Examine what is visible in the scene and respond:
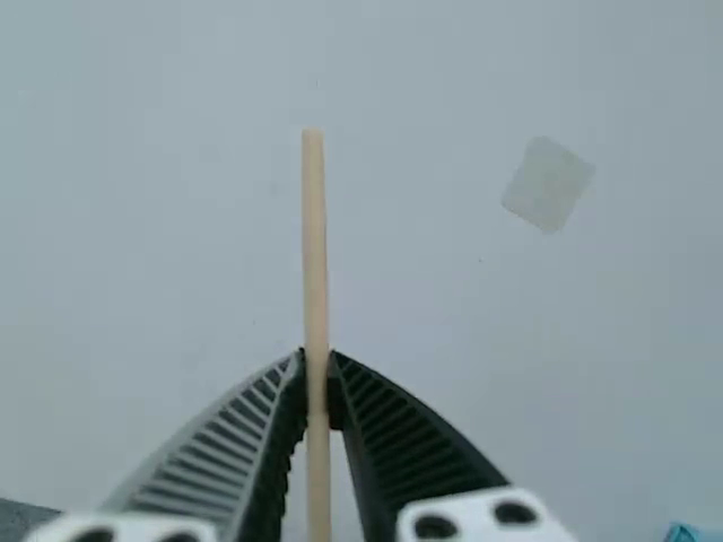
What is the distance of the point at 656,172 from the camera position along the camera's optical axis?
1.242 feet

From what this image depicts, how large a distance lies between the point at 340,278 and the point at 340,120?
0.11 m

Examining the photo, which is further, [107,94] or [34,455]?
[34,455]

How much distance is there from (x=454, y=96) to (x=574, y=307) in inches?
7.61

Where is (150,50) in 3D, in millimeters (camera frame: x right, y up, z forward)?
(-123, 129, 298)

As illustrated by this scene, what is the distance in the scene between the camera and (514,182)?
364 millimetres

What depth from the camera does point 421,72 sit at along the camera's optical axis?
329mm

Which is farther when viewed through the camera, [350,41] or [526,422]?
[526,422]

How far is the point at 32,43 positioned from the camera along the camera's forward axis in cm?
28.6

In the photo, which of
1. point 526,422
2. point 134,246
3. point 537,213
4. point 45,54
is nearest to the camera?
point 45,54

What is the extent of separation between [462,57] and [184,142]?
0.18 meters

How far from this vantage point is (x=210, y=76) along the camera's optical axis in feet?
1.01

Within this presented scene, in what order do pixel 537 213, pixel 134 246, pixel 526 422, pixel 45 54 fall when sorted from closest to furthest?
pixel 45 54, pixel 134 246, pixel 537 213, pixel 526 422

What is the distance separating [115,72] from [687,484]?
59.7cm

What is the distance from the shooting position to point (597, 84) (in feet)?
1.15

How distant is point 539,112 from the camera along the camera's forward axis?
35.1 centimetres

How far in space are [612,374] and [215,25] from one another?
0.40 meters

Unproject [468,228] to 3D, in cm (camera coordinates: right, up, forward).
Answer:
(7.7, 3.2, 36.9)

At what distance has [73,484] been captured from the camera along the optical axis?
38.0 centimetres

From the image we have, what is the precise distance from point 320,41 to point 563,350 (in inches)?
11.77

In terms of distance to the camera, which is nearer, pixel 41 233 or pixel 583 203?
pixel 41 233

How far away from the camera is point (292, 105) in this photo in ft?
1.05

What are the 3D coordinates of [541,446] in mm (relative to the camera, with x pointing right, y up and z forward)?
(158, -153, 450)
